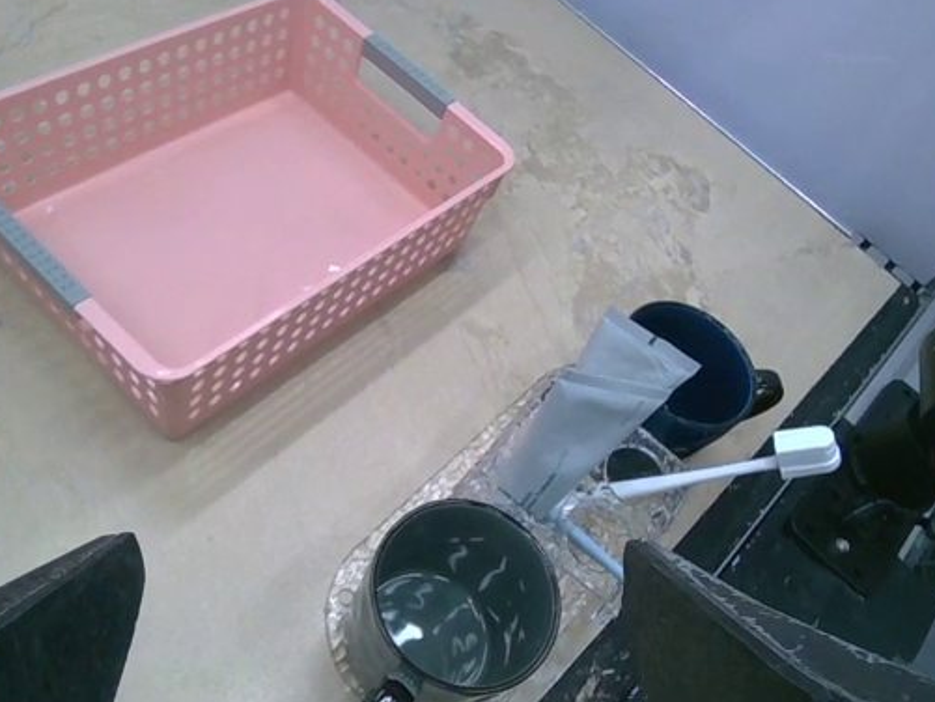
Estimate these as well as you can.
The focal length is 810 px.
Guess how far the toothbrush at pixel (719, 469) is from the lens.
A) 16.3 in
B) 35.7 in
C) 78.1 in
A
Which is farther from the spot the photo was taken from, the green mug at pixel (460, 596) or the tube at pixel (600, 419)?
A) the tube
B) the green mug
B
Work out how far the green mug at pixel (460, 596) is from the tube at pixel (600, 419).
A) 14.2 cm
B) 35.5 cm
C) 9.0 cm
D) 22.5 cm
A
